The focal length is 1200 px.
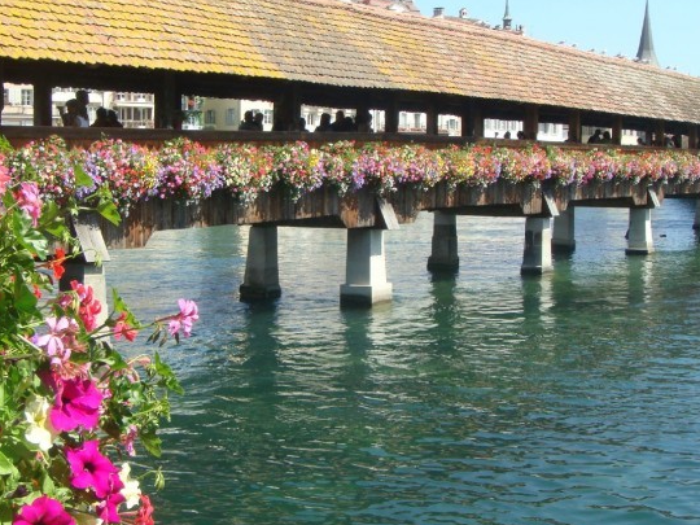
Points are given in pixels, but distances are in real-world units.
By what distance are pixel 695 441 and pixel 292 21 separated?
8907mm

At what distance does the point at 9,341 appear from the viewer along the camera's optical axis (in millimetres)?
2972

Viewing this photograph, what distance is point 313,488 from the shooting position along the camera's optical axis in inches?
343

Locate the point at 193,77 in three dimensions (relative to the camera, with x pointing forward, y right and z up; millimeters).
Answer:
(15798, -2058, 2443)

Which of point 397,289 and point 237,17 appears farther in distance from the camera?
point 397,289

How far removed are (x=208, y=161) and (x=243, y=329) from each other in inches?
145

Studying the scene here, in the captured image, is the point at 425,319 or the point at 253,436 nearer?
the point at 253,436

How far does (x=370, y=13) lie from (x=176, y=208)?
24.0 ft

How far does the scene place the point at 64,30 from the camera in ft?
40.0

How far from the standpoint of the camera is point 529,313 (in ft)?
60.6

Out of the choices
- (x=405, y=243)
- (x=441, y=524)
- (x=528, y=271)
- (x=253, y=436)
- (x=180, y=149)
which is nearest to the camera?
(x=441, y=524)

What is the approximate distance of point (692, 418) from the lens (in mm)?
11174

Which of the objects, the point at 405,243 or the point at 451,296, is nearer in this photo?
the point at 451,296

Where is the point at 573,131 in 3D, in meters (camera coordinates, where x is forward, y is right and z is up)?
(25.27, 4.65, 2.72)

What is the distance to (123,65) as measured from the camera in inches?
488

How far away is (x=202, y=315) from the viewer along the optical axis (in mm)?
17786

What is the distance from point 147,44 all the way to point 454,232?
40.7 ft

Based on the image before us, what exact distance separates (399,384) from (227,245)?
61.0 feet

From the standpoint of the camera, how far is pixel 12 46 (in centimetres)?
1128

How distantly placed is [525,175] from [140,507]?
18302mm

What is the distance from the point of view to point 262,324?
17.0 meters

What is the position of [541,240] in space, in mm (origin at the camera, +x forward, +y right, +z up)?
(23642, 3720, 430)

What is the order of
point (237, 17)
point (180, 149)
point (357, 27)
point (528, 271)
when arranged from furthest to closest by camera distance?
point (528, 271) → point (357, 27) → point (237, 17) → point (180, 149)
